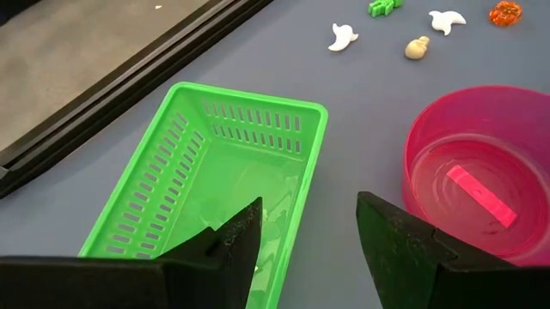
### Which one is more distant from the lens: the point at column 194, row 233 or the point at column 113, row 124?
the point at column 113, row 124

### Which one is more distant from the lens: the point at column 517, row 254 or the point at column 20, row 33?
the point at column 20, row 33

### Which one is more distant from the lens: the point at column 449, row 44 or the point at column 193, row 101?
the point at column 449, row 44

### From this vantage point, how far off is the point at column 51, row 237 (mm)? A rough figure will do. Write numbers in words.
two hundred twenty-six millimetres

